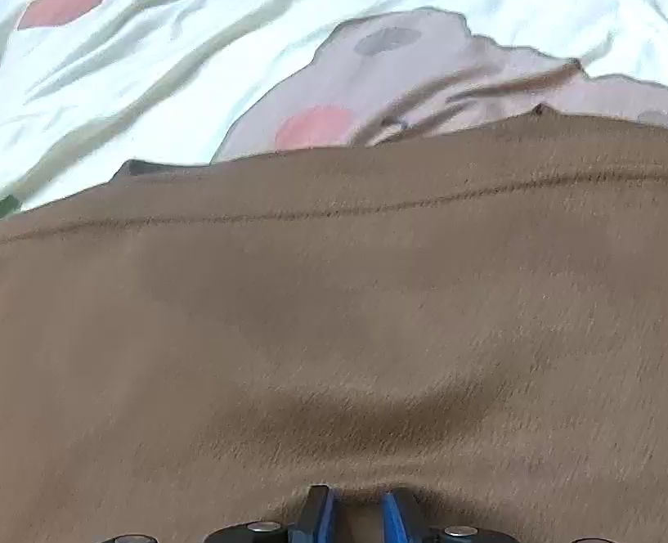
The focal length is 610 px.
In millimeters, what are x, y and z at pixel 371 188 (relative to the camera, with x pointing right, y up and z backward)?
(13, 30, -221)

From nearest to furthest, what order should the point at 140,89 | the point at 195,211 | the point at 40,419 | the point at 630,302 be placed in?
1. the point at 630,302
2. the point at 40,419
3. the point at 195,211
4. the point at 140,89

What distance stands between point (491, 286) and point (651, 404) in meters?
0.060

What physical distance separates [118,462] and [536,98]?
208 millimetres

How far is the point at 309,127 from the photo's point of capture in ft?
0.852

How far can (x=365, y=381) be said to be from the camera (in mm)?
173

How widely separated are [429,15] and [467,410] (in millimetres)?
223

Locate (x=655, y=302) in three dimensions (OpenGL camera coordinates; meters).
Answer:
(0.093, -0.007, -0.160)

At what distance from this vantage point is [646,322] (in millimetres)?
157

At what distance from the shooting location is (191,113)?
0.300 metres

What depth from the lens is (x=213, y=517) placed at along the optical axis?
0.159 meters

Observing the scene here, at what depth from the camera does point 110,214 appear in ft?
0.807

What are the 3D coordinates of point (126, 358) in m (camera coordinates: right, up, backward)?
(-0.072, -0.029, -0.203)

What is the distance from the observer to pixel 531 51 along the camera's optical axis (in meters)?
0.258

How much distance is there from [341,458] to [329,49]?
21.5 centimetres

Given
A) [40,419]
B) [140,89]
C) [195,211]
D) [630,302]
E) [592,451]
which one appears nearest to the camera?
[592,451]

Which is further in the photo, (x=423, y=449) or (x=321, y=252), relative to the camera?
(x=321, y=252)

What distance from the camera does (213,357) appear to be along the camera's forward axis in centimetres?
19.3

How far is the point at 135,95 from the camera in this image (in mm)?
322

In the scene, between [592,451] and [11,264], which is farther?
[11,264]

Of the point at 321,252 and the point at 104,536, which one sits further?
the point at 321,252

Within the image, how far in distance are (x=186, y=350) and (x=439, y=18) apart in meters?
0.210

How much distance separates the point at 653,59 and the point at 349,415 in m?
0.207
